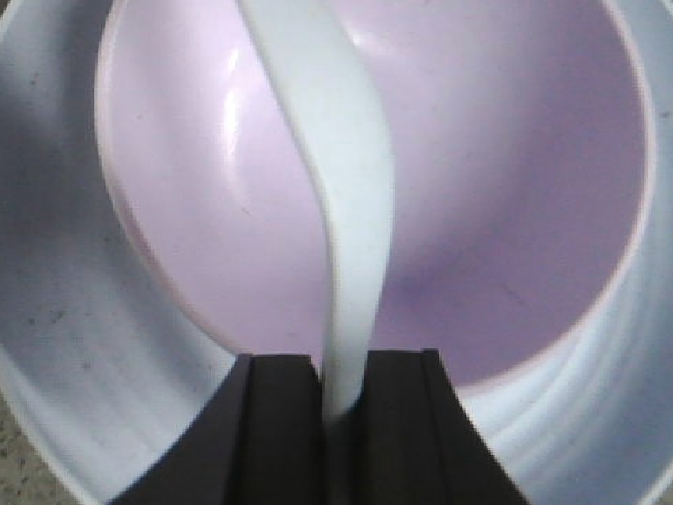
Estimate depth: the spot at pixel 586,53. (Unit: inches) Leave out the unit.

7.1

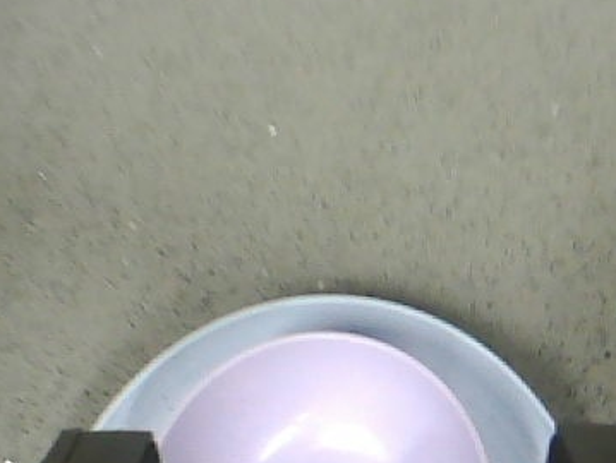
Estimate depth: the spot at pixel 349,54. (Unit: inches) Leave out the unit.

19.4

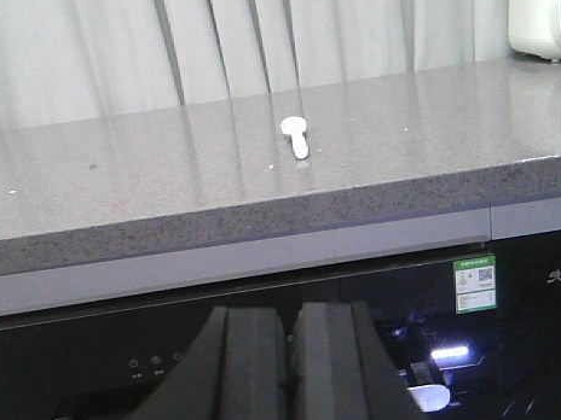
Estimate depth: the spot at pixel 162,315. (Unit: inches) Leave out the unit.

26.0

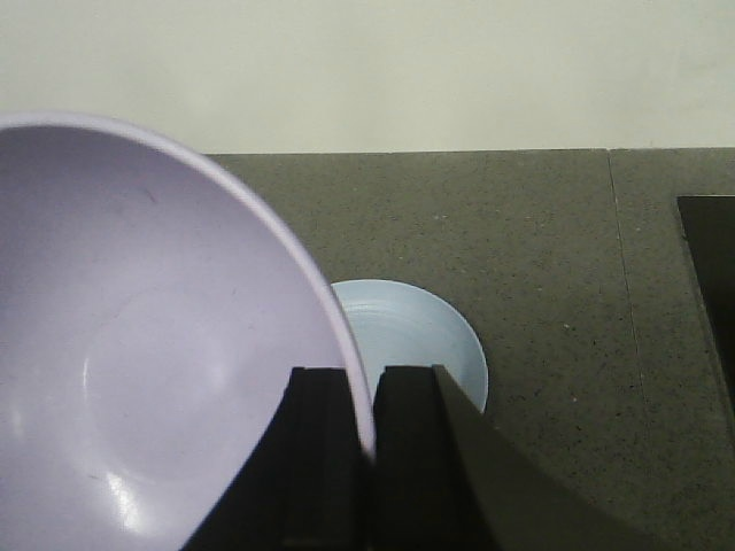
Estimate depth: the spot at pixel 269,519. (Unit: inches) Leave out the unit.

2.9

